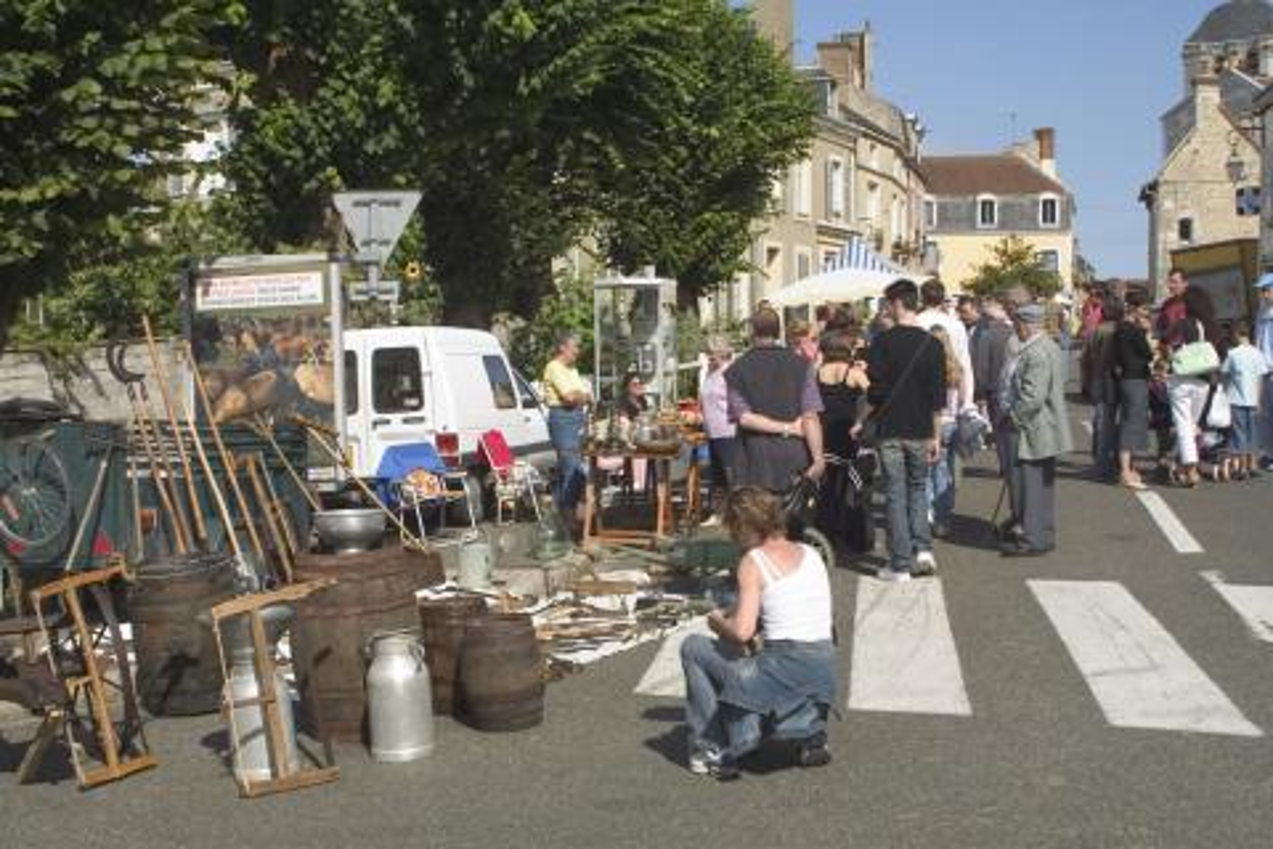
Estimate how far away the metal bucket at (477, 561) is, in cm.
968.8
